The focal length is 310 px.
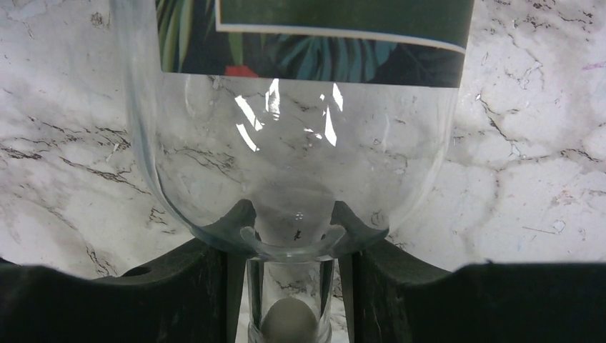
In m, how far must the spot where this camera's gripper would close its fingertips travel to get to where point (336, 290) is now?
0.06

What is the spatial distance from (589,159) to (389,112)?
10.0 cm

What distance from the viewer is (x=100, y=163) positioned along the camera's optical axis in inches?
6.08

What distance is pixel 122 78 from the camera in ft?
0.46

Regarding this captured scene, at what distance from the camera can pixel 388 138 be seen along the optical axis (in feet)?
0.46

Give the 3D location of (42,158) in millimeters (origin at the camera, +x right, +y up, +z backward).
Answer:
(-132, 7, -155)

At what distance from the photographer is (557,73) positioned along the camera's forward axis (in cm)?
13.4

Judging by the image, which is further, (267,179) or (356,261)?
(267,179)

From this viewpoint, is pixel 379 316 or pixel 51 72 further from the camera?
pixel 51 72

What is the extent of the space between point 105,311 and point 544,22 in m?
0.17

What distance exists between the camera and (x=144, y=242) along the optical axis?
0.17 metres

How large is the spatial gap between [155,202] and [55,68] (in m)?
0.08

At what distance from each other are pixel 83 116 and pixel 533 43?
0.676 ft

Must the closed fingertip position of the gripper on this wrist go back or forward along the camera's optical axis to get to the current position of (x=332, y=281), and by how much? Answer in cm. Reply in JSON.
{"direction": "forward", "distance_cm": 2.1}

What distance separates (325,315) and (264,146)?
0.10 m

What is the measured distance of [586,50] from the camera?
131mm

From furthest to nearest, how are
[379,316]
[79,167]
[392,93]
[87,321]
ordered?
[79,167] → [392,93] → [379,316] → [87,321]

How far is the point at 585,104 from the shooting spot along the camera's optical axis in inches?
5.40

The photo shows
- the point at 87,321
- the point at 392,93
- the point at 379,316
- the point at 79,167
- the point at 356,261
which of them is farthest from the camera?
the point at 79,167

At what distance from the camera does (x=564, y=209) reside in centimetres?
15.3

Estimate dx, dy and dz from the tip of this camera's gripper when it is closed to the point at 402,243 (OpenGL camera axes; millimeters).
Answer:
(57, -18, -13)

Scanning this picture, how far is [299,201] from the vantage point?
5.60 inches

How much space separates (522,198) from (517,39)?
74 millimetres

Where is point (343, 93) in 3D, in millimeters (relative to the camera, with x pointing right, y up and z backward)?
(17, 35, -135)

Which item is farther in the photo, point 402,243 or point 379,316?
point 402,243

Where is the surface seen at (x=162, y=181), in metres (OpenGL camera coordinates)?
(-0.069, -0.004, -0.151)

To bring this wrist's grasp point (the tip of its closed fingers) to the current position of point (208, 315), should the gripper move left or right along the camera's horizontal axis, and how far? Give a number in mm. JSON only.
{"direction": "left", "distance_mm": 21}
